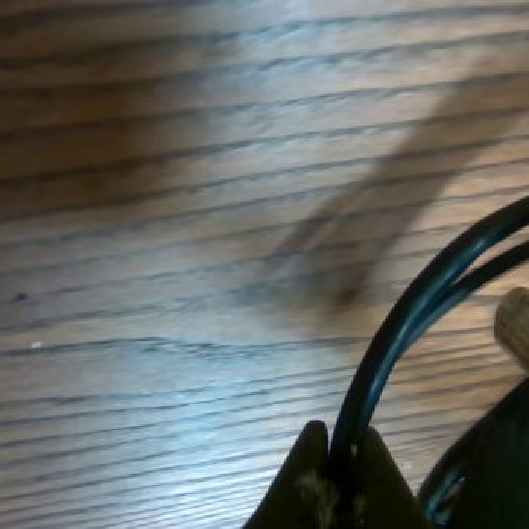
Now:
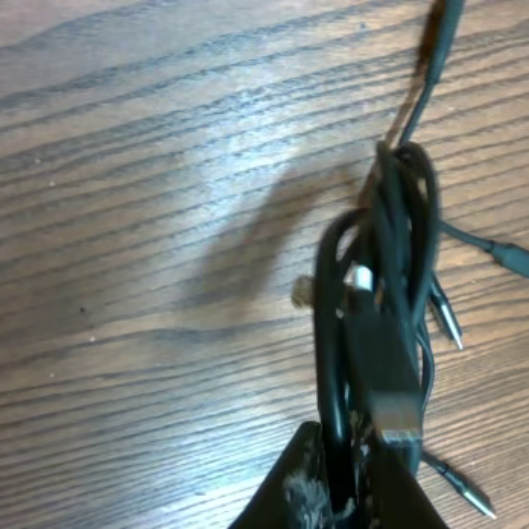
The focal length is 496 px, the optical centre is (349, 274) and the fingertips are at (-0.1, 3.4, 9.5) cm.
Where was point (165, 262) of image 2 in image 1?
[175, 234]
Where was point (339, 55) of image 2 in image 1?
out of view
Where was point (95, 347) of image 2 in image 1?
[39, 357]
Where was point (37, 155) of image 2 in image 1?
out of view
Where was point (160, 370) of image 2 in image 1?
[149, 396]
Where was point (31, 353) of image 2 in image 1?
out of view
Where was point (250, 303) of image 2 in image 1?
[301, 311]
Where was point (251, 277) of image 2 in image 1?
[311, 272]
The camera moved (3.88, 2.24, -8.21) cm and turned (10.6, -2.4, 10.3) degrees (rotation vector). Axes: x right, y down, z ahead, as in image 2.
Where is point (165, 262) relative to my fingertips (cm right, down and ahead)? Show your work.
In image 1: (175, 234)
Lens distortion: small
Corrected for the turn = (175, 234) rotated by (-10.6, 2.4, -10.3) degrees = (201, 355)
Parallax in y = 355 − 262 = 93 px
Pixels from centre = 355 − 274 = 81 px
Depth = (focal length × move down − pixels from centre × move ahead) ÷ parallax = (496 × 2.24 − 81 × (-8.21)) ÷ 93 = (1111.04 − (-665.01)) ÷ 93 = 1776.05 ÷ 93 = 19.1 cm
Right of the camera = (x − centre x) × depth ÷ focal length = (165 − 349) × 19.1 ÷ 496 = -7.1 cm
Down from the camera = (y − centre y) × depth ÷ focal length = (262 − 274) × 19.1 ÷ 496 = -0.5 cm
Offset = (right, down, depth) − fingertips = (-7.1, -0.5, 19.1) − (-0.1, 3.4, 9.5) = (-7.0, -3.9, 9.6) cm
Between the fingers? no
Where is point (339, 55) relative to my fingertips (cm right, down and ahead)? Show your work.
In image 1: out of view, so can't triangulate
Depth by eye ≈ 20.3 cm
Right of the camera = (x − centre x) × depth ÷ focal length = (339 − 349) × 20.3 ÷ 496 = -0.4 cm
Down from the camera = (y − centre y) × depth ÷ focal length = (55 − 274) × 20.3 ÷ 496 = -9.0 cm
Offset = (right, down, depth) − fingertips = (-0.4, -9.0, 20.3) − (-0.1, 3.4, 9.5) = (-0.3, -12.4, 10.8) cm
Between the fingers? no
